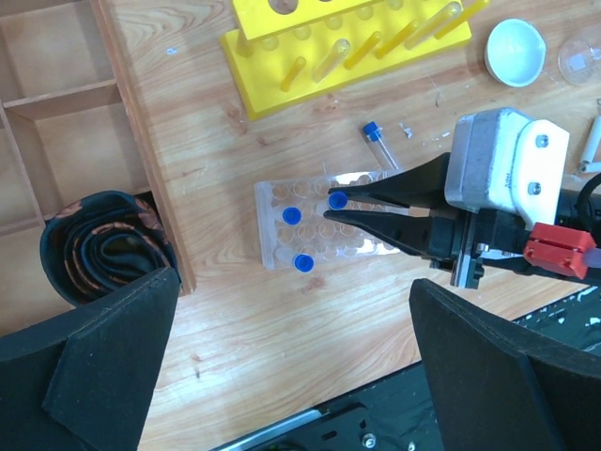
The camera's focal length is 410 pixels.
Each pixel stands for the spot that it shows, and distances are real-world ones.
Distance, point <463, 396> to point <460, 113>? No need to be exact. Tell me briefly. roughly 369 mm
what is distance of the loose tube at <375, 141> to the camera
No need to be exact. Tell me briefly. Maybe 386 mm.
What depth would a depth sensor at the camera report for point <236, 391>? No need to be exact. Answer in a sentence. That's 378 mm.
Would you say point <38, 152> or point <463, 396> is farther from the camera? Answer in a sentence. That would be point <38, 152>.
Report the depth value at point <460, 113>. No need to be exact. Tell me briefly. Somewhere near 413 mm.
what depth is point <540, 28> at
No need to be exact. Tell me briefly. Roughly 428 mm.
